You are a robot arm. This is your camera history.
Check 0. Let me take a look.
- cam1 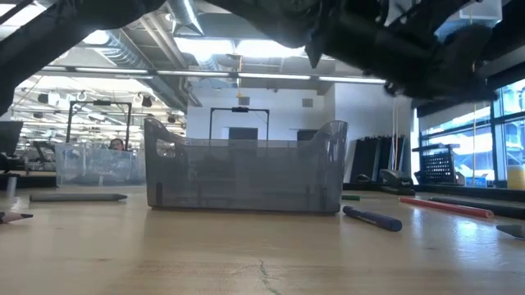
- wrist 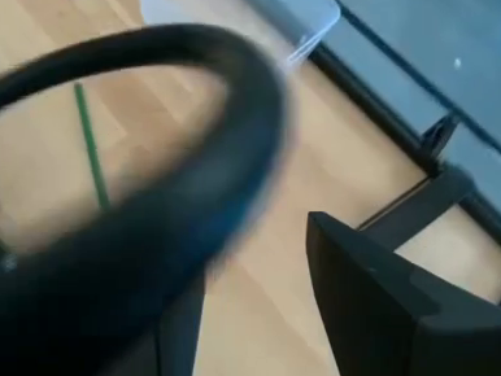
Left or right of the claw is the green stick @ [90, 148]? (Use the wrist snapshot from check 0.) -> left
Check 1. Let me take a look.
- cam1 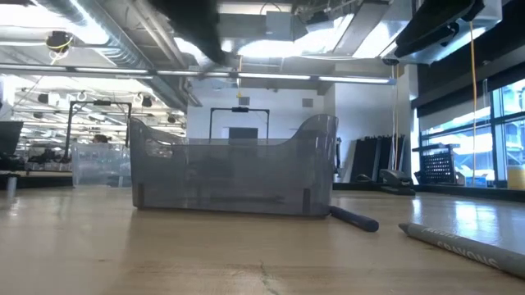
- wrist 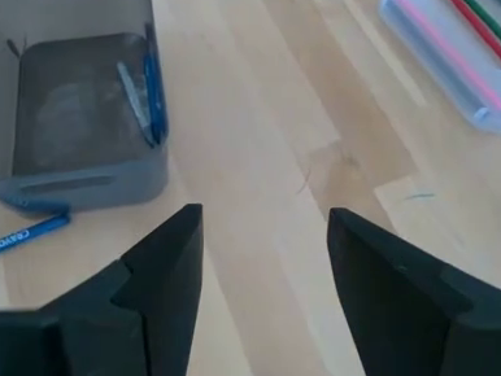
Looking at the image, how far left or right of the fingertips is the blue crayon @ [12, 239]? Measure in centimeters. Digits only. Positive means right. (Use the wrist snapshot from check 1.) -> -16.5
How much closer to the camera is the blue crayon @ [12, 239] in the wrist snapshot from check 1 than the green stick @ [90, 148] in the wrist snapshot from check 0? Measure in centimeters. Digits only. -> 8.6
